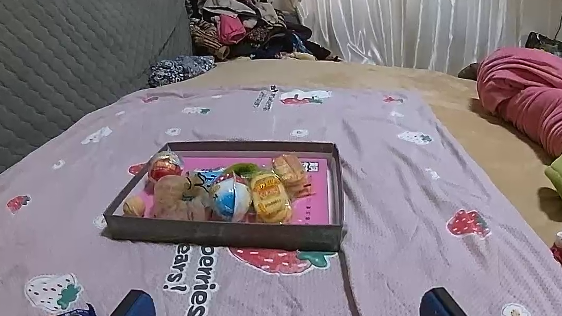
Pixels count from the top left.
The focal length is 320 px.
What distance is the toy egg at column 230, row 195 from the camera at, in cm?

36.1 centimetres

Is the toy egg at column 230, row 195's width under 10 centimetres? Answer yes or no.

yes

